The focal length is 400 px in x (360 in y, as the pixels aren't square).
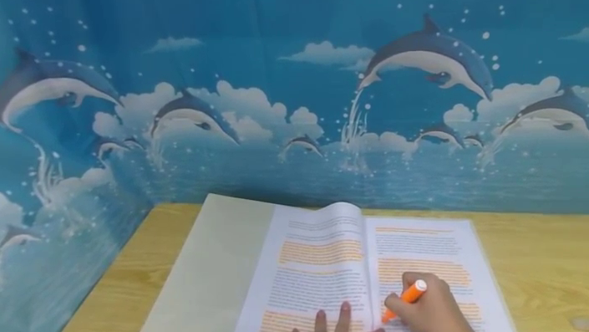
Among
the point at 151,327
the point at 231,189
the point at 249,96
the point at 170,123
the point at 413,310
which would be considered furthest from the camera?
the point at 231,189

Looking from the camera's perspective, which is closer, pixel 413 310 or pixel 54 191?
pixel 413 310

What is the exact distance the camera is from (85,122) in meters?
0.654

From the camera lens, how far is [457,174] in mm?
684

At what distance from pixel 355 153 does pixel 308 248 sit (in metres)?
0.195

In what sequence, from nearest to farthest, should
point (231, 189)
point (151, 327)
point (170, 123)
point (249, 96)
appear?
point (151, 327) → point (249, 96) → point (170, 123) → point (231, 189)

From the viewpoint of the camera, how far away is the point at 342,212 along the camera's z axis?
72.9 centimetres

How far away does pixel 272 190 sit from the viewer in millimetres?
791

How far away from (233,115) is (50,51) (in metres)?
0.268

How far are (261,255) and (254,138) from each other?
212 millimetres

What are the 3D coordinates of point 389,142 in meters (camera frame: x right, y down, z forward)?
(0.160, -0.044, 0.654)

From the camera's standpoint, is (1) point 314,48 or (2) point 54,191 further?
(2) point 54,191

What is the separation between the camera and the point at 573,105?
0.555 meters

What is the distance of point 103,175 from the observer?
0.665 meters

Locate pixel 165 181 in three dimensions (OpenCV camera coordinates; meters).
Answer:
(-0.249, 0.033, 0.802)

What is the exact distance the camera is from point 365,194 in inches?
29.72

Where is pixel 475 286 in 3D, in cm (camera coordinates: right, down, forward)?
(28.0, 20.7, 61.4)

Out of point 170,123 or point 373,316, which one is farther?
point 170,123

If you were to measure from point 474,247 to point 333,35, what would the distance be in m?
0.459

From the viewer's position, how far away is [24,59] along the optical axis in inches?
21.36

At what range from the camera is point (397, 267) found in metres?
0.654

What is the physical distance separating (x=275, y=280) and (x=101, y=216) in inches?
12.21

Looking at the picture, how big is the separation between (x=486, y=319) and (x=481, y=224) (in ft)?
0.710
